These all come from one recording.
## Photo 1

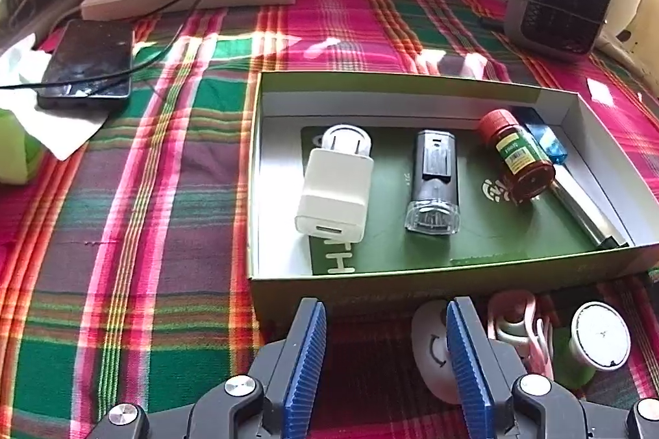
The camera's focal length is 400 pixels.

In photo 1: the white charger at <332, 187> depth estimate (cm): 19
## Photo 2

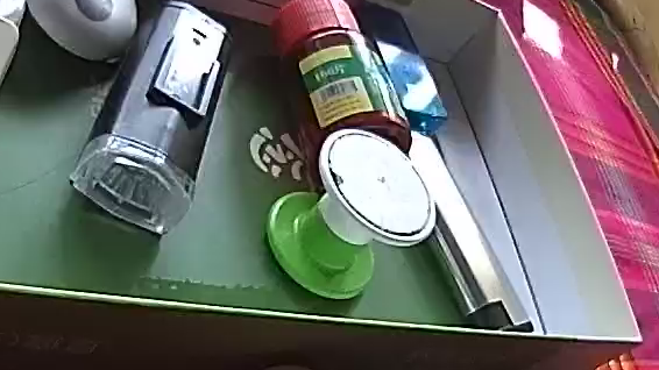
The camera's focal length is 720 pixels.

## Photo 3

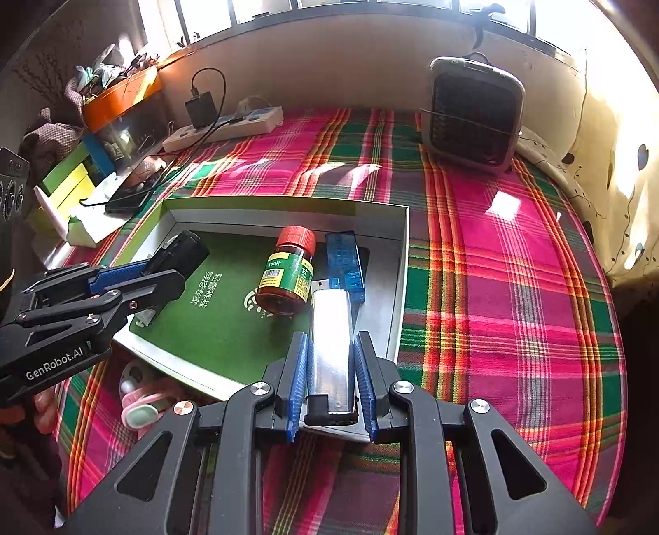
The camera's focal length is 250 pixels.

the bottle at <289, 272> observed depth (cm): 15
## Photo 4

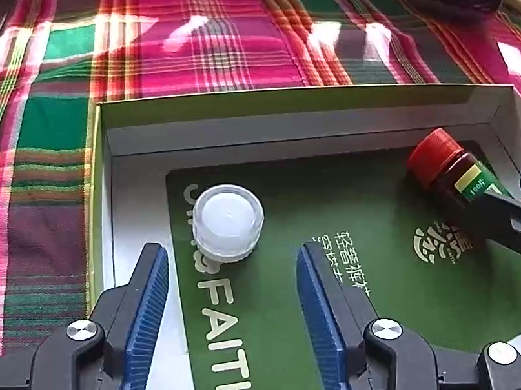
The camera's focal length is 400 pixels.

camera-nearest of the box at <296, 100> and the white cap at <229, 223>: white cap
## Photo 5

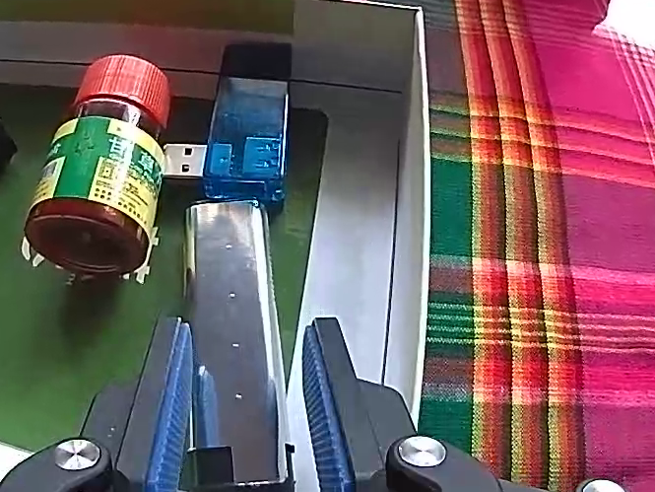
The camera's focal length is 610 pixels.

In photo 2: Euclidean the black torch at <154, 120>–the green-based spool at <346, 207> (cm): 5
